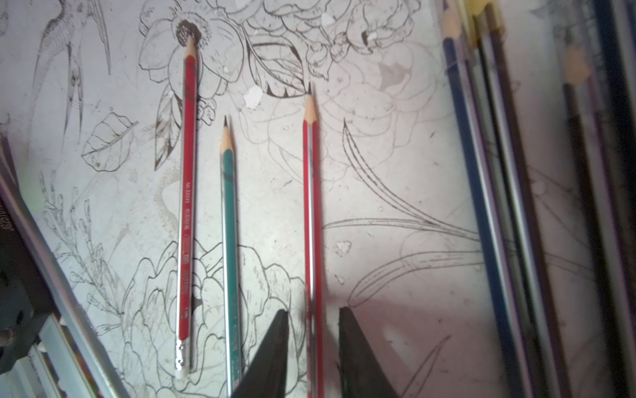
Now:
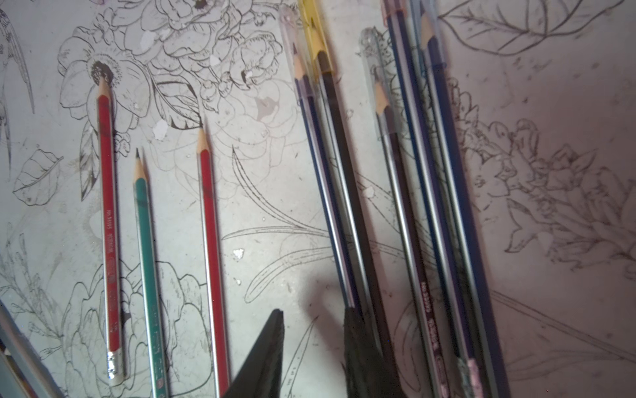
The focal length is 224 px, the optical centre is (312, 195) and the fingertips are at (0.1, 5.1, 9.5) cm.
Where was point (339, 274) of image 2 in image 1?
[494, 287]
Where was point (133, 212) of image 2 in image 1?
[218, 186]
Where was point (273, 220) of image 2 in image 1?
[394, 211]
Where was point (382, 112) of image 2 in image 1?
[581, 84]
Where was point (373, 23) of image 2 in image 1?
out of view
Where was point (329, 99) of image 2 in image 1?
[498, 64]
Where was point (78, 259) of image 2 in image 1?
[146, 233]
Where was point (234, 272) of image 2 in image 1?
[335, 268]
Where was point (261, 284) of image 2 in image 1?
[371, 287]
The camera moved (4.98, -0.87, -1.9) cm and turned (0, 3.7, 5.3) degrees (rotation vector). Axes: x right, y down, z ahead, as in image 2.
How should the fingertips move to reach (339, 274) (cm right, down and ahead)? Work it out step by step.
Same point in image 1: (494, 287)
Lens distortion: small
Corrected for the turn = (494, 287) rotated by (0, -3.7, -5.3) degrees = (478, 267)
Disparity in x = 478 - 339 = 139 px
Pixels from centre = 478 - 312 = 166 px
Depth = (focal length * move right - pixels from centre * move ahead) / disparity = (224 * 4.98 - 166 * (-1.9)) / 139 = (1115.52 - (-315.4)) / 139 = 1430.92 / 139 = 10.3 cm
Right of the camera ~ 1.3 cm
Down from the camera ~ 3.4 cm
From the fingertips = (right, down, depth) - fingertips = (1.3, 3.4, 10.3) - (0.1, 5.1, 9.5) = (1.2, -1.7, 0.8) cm
If I closed now, would that point be between the fingertips? no
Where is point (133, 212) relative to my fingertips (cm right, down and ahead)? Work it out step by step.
Same point in image 1: (218, 186)
Lens distortion: small
Corrected for the turn = (218, 186) rotated by (0, -3.7, -5.3) degrees = (200, 195)
Disparity in x = 200 - 133 = 67 px
Pixels from centre = 200 - 312 = -112 px
Depth = (focal length * move right - pixels from centre * move ahead) / disparity = (224 * 4.98 - (-112) * (-1.9)) / 67 = (1115.52 - 212.8) / 67 = 902.72 / 67 = 13.5 cm
Right of the camera = (x - centre x) * depth / focal length = (133 - 312) * 13.5 / 224 = -10.8 cm
Down from the camera = (y - centre y) * depth / focal length = (212 - 195) * 13.5 / 224 = 1.0 cm
From the fingertips = (right, down, depth) - fingertips = (-10.8, 1.0, 13.5) - (0.1, 5.1, 9.5) = (-10.9, -4.1, 4.0) cm
If I closed now, would that point be between the fingertips? no
